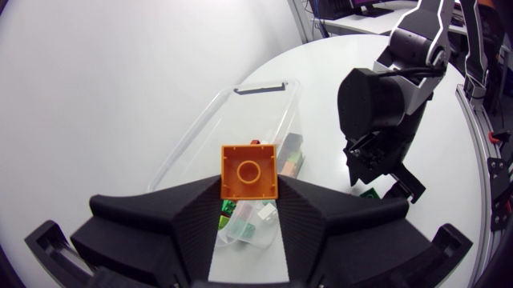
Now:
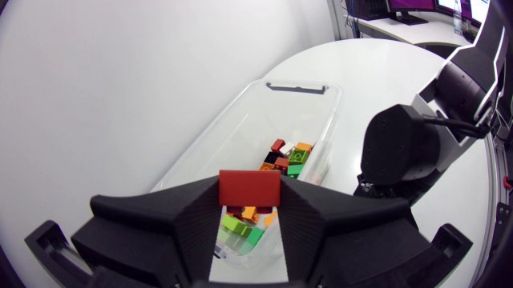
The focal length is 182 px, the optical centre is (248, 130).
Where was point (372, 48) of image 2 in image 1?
[340, 44]
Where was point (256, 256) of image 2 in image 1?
[232, 231]
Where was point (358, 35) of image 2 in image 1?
[327, 35]
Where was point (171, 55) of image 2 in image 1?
[148, 76]
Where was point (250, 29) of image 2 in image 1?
[219, 43]
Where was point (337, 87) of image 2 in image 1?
[294, 81]
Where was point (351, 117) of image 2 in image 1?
[321, 110]
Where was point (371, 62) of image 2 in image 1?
[338, 58]
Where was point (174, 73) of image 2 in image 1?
[152, 92]
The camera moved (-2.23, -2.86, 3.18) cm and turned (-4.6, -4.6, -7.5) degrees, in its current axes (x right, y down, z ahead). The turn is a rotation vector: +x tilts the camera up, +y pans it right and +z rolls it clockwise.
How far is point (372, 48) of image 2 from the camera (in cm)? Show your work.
Match in image 1: (340, 44)
Lens distortion: too large to triangulate
Depth by eye: about 63.2 cm
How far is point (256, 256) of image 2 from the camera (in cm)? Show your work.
Match in image 1: (232, 231)
Lens distortion: too large to triangulate
Depth by eye: about 13.2 cm
